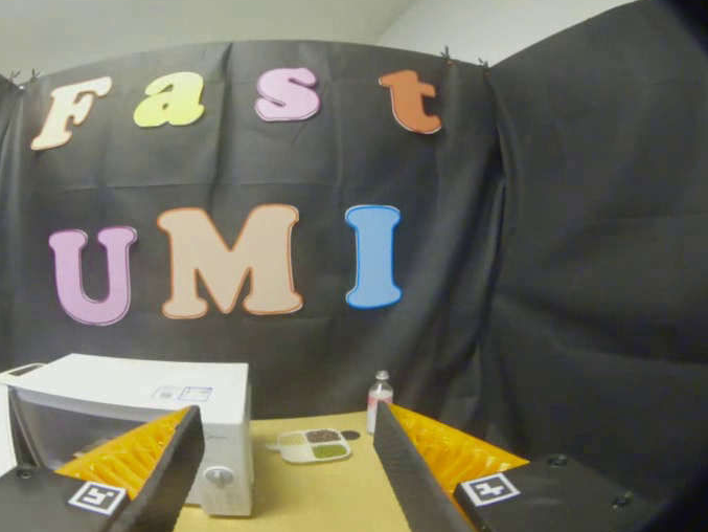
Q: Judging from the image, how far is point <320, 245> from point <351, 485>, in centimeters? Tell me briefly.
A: My estimate is 73.6 cm.
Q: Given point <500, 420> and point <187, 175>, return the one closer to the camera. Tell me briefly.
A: Point <187, 175>, it seems.
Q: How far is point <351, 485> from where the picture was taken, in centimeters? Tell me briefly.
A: I'd estimate 58.5 cm.
